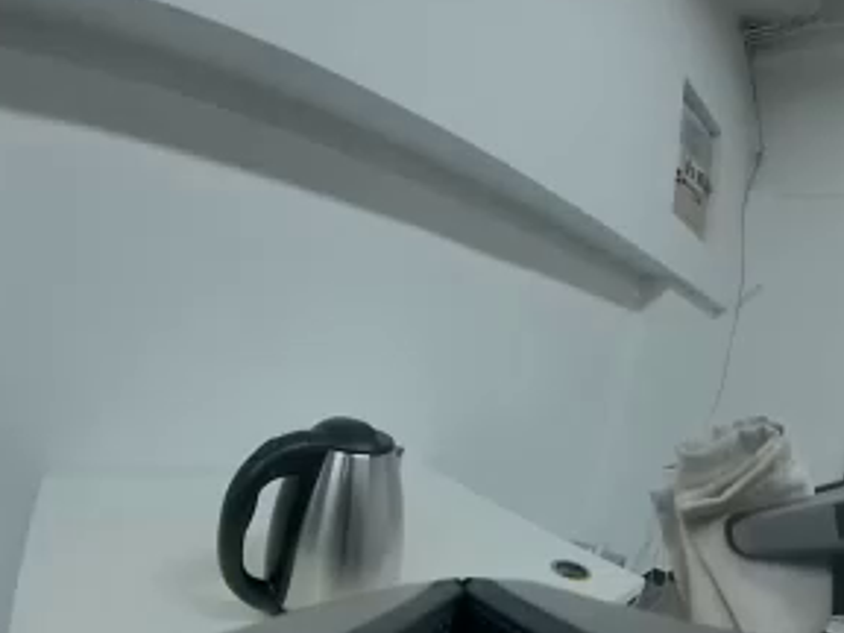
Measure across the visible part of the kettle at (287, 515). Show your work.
Actual size ≈ 17.5 cm
Endpoints: (221, 515), (400, 515)
Size in the image = 400 − 221 = 179 px
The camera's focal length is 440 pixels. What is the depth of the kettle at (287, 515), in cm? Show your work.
Depth = focal length × actual size ÷ size in the image = 440 × 17.5 ÷ 179 = 43.0 cm
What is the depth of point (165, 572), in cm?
43.2
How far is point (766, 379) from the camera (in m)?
1.847
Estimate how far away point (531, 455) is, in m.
1.377
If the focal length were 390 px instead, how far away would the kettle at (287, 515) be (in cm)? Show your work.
Depth = focal length × actual size ÷ size in the image = 390 × 17.5 ÷ 179 = 38.1 cm
